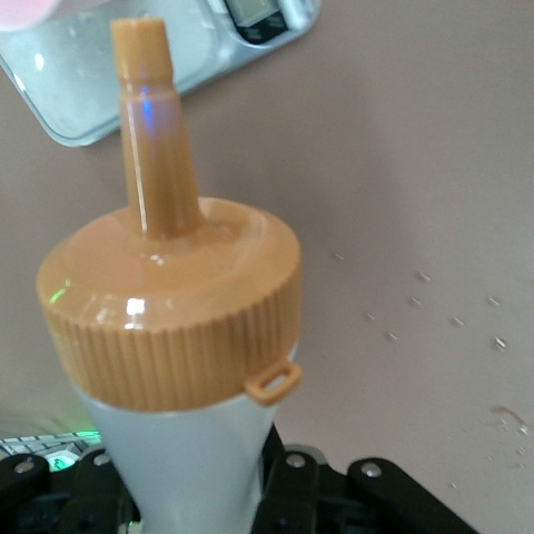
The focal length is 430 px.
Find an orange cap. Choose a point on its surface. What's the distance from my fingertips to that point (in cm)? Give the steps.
Where the fingertips would meet: pixel (213, 425), depth ~ 16.4 cm
Orange cap: pixel (170, 297), depth ~ 7.0 cm
Ahead = object depth - fingertip depth = 7.0 - 16.4 = -9.4 cm
Right of the fingertips ~ -0.1 cm
Down from the fingertips ~ -5.5 cm
Total distance = sqrt(ahead**2 + right**2 + down**2) = sqrt((-9.4)**2 + (-0.1)**2 + (-5.5)**2) = 10.9 cm
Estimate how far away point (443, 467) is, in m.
0.468
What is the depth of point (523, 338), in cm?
35.3
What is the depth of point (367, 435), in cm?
46.6
